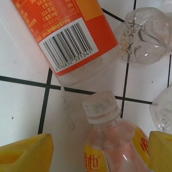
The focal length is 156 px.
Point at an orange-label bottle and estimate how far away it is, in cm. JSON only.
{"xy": [65, 26], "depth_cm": 9.7}
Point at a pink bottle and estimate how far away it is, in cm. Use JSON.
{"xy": [116, 152], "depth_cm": 12.3}
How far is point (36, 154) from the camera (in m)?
0.07
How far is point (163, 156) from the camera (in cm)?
7.3
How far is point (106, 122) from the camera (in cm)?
13.0
